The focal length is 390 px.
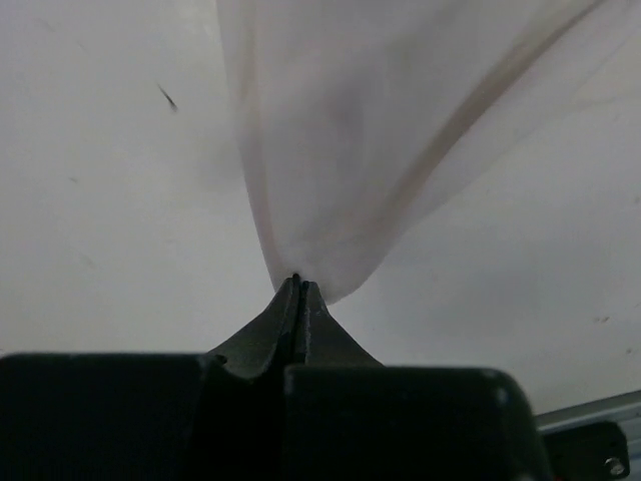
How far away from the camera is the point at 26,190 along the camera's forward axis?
8.21 inches

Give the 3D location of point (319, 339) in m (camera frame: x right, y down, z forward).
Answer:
(0.000, 0.022, 0.089)

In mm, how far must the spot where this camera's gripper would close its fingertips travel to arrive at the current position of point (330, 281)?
70

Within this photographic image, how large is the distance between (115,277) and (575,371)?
0.315m

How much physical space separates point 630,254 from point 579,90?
0.351 ft

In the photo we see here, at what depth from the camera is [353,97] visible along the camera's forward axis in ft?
0.550

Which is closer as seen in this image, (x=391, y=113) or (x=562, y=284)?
(x=391, y=113)

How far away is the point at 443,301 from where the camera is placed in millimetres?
243

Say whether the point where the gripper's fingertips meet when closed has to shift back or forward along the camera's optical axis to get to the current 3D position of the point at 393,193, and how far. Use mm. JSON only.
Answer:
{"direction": "forward", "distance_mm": 42}

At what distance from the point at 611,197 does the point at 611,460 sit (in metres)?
0.233

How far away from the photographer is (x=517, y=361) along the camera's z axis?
26.9cm

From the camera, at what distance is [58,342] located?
0.264m

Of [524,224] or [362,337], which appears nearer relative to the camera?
[524,224]

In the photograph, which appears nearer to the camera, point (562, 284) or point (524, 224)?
point (524, 224)

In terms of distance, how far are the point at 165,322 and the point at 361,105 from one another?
183mm

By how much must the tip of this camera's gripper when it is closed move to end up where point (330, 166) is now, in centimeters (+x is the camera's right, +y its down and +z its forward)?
(1.1, -5.3, 3.5)

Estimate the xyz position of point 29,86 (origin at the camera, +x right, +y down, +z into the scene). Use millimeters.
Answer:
(-136, -73, 182)

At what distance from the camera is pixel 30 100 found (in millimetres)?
185

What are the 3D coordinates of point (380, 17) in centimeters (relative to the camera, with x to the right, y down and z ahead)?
(2.4, -8.8, 15.2)

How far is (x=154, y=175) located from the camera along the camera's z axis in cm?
20.3

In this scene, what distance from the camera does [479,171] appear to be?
189 millimetres

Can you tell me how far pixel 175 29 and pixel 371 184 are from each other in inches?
4.35

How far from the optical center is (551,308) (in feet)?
0.804

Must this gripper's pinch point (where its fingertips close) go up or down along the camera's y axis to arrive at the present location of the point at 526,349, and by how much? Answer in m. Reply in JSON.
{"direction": "down", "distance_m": 0.054}

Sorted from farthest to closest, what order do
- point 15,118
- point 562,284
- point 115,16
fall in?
point 562,284 > point 15,118 > point 115,16

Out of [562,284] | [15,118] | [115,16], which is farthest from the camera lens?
[562,284]

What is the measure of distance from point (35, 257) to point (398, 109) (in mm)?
221
